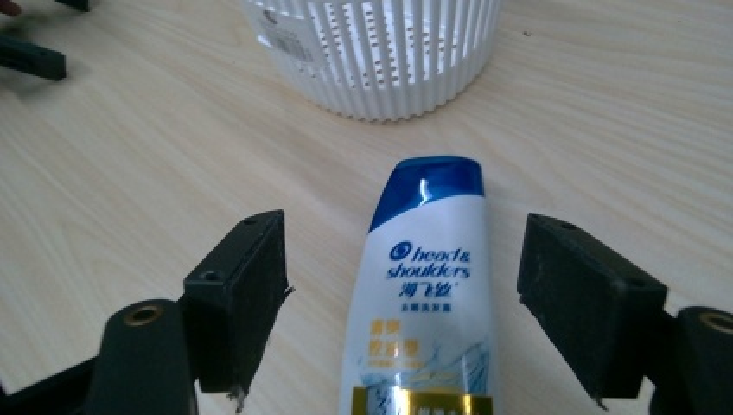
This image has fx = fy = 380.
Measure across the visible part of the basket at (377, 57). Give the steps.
Physical size: about 12.2 cm
Edge pixels: (272, 60), (486, 60)
Size in the image = 486 - 272 = 214 px
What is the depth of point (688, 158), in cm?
18.7
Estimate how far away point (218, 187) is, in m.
0.22
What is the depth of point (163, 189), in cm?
23.0
